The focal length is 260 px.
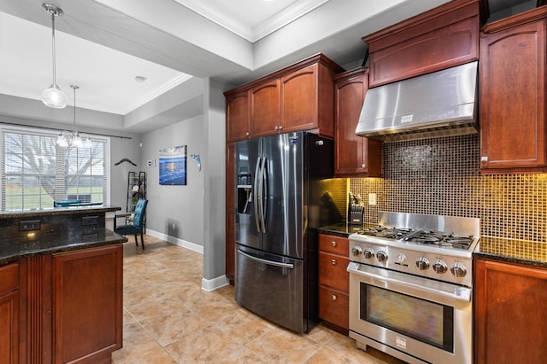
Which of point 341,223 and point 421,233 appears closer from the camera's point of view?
point 421,233

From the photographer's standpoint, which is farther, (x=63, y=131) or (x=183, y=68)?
(x=63, y=131)

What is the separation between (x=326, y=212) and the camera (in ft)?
8.56

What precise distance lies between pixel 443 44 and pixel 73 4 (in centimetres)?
280

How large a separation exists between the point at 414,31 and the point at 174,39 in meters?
2.07

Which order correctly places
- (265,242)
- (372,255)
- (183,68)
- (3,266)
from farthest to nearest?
(183,68)
(265,242)
(372,255)
(3,266)

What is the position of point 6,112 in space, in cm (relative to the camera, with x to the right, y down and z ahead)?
(-500, -131, 485)

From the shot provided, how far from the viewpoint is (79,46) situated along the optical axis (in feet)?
10.8

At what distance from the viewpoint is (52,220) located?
81.2 inches

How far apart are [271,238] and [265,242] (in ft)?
0.27

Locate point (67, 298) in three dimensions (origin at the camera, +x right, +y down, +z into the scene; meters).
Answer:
(-1.35, 0.76, 1.70)

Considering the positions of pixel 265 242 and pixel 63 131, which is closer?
pixel 265 242

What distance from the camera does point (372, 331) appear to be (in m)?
2.05

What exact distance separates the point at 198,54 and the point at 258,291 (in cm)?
251

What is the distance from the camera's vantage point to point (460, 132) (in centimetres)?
213

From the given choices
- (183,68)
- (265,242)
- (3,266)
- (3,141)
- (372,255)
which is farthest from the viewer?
(3,141)

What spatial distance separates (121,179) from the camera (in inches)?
264

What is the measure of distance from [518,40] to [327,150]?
1.51 m

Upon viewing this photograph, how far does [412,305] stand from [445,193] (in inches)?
40.5

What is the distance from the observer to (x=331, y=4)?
238 cm

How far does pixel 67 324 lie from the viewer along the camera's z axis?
1.70 metres

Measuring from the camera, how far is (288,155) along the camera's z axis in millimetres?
2402

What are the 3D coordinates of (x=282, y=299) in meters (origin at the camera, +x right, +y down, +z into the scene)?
(0.09, 1.10, 2.44)
